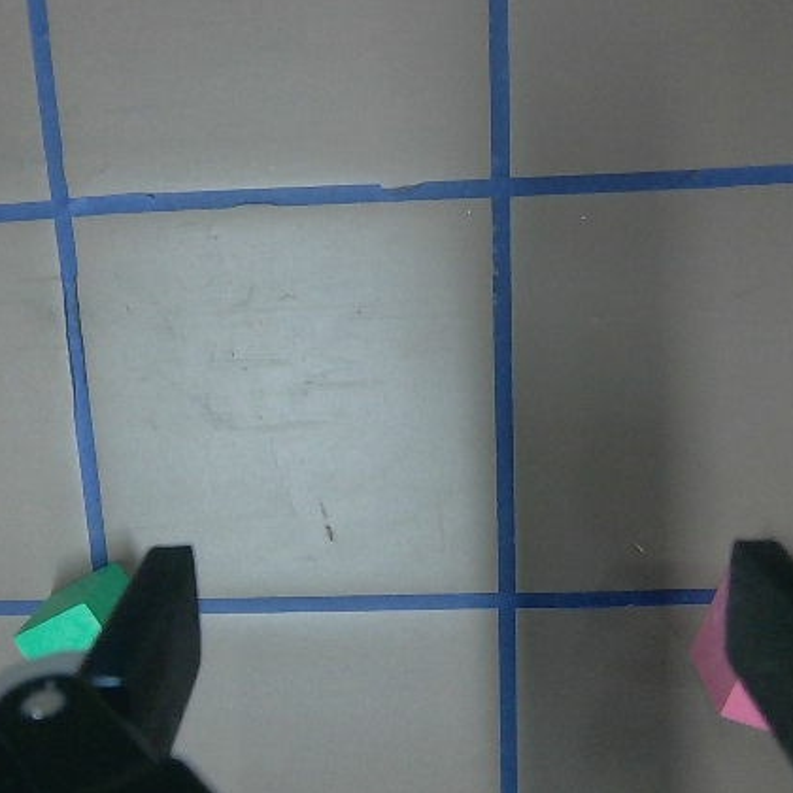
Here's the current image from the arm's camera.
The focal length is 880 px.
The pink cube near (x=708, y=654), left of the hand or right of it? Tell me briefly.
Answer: To grasp the pink cube near (x=708, y=654), the jaws have to slide right.
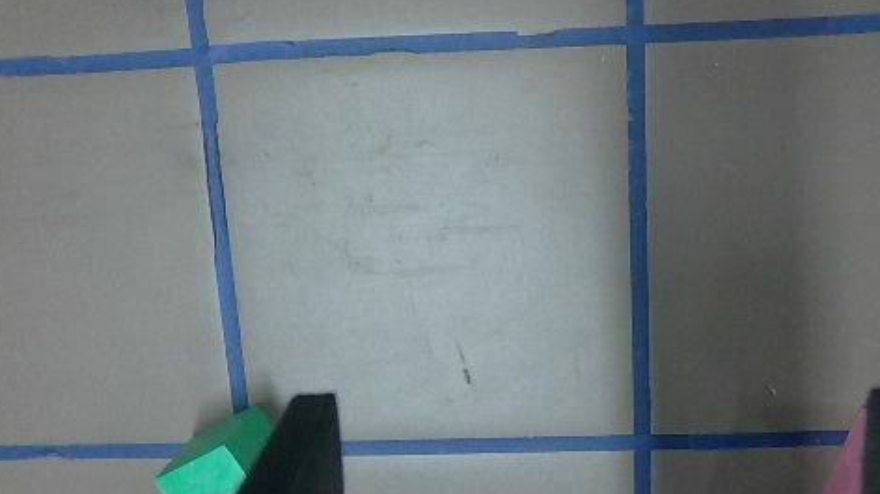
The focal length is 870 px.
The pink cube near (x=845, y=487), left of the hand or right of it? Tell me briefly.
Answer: To grasp the pink cube near (x=845, y=487), the jaws have to slide right.
